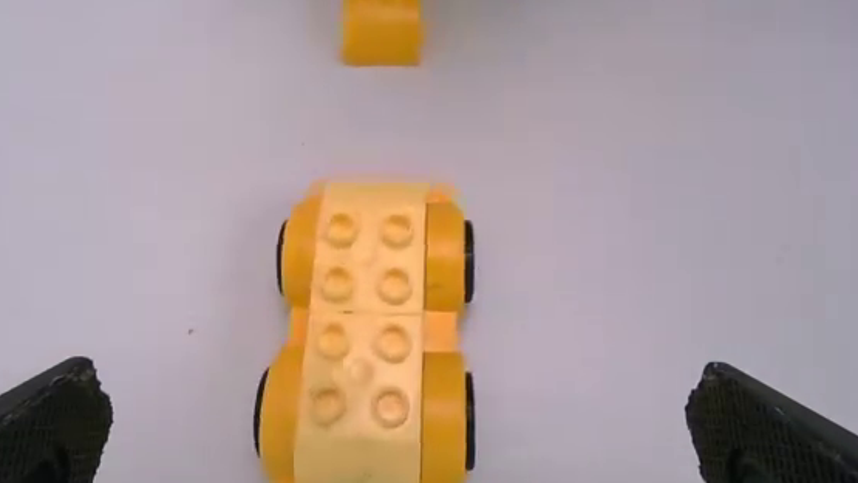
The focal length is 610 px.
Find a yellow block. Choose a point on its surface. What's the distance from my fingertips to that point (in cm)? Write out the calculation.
Where the fingertips would meet: at (396, 395), depth ≈ 9.5 cm
Yellow block: at (357, 445), depth ≈ 14.9 cm
Forward = object depth - fingertip depth = 14.9 - 9.5 = 5.4 cm
Right of the fingertips ≈ -0.9 cm
Down from the fingertips ≈ 3.2 cm
Distance = √(forward² + right² + down²) = √(5.4² + (-0.9)² + 3.2²) = 6.3 cm
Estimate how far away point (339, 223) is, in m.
0.176
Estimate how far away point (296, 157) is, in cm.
23.2
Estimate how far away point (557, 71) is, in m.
0.243
